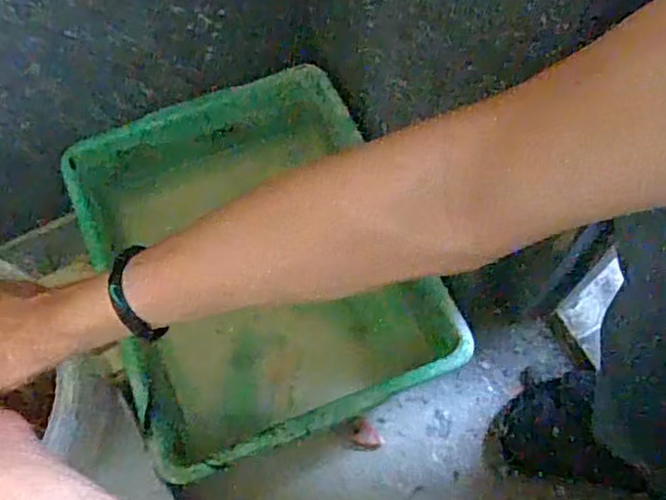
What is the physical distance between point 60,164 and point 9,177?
2.07 inches

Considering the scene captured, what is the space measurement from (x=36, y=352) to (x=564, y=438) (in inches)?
20.34

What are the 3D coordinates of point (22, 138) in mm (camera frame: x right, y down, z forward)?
(-321, -115, 664)

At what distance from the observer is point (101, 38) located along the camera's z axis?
62.9 cm

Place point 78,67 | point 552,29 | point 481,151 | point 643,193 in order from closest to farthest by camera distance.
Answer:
point 643,193 → point 481,151 → point 552,29 → point 78,67

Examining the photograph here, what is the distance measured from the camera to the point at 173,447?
57.0 cm

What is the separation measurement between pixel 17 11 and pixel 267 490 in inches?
20.31

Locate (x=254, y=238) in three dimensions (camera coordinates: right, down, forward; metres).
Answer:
(-0.040, -0.006, 0.328)

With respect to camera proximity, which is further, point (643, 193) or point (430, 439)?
point (430, 439)

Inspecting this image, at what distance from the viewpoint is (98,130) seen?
2.290 feet

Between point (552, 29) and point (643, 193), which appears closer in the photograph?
point (643, 193)

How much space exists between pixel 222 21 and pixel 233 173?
0.19 m

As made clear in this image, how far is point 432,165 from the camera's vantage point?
287 millimetres

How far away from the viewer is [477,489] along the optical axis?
665 mm

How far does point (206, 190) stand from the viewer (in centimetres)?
78.8

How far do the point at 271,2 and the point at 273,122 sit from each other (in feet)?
0.49

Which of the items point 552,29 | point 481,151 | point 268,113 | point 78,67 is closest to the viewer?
point 481,151

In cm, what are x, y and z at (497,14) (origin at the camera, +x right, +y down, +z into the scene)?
(10.0, -14.4, 38.4)

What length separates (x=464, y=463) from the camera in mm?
677

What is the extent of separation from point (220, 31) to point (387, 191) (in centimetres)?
45.0

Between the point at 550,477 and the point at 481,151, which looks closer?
the point at 481,151

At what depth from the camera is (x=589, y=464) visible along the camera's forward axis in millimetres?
641

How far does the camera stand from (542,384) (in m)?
0.68
